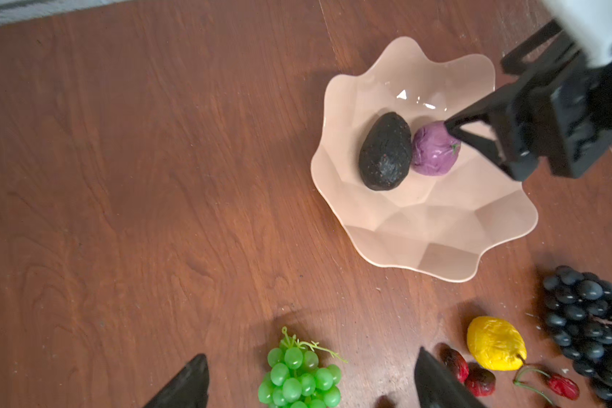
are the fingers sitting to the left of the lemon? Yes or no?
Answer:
yes
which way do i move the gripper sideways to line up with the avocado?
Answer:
right
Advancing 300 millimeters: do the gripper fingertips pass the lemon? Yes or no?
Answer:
yes
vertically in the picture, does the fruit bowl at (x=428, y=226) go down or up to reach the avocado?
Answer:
up
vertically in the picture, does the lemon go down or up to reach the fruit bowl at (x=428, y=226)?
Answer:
up
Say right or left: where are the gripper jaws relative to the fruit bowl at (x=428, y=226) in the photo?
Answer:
left
